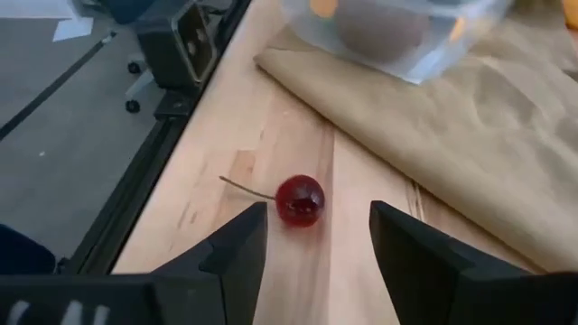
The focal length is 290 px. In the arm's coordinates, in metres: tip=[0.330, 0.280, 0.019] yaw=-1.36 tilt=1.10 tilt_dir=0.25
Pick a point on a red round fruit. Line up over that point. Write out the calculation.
Red round fruit: at (300, 197)
Spot straight below the gripper: (323, 249)
Error right in the picture ≈ -0.009 m
Error up in the picture ≈ 0.015 m
Picture right, in the arm's axes = (cos(yaw), sin(yaw)) = (cos(-1.36), sin(-1.36)) = (0.209, -0.978)
Picture up, in the arm's axes = (-sin(yaw), cos(yaw)) = (0.978, 0.209)
Move = error right × picture right + error up × picture up = -0.009 × (0.209, -0.978) + 0.015 × (0.978, 0.209) = (0.013, 0.012) m
New position = tip + move = (0.330, 0.280) + (0.013, 0.012) = (0.343, 0.292) m
Length of the move = √(0.013² + 0.012²) = 0.018 m
Lined up already (within 0.02 m)? 0.018 < 0.02, so yes
